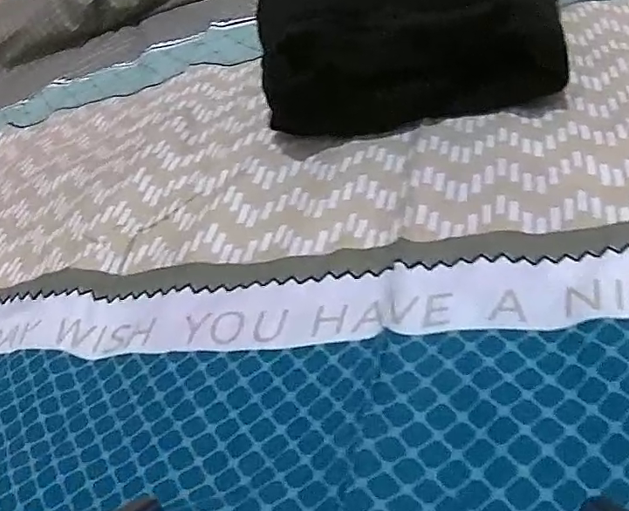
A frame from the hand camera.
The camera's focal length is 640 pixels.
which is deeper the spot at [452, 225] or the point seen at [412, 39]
the point seen at [412, 39]
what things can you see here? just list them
patterned cloth, folded black fabric, some grey material
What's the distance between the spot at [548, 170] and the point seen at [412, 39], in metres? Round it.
approximately 0.12 metres
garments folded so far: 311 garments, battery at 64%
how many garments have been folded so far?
311 garments have been folded so far.
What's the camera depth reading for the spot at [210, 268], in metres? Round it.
approximately 0.35 metres
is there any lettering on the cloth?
yes, there are words printed on the white strip.
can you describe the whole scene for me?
a folded bundle of black fabric sits on a wide patterned cloth. the cloth has a beige section with white zigzag dashes, a white strip with printed words, and a blue section with a net-like pattern. some greyish material shows in the top left corner.
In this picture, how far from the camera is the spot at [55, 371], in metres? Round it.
approximately 0.33 metres
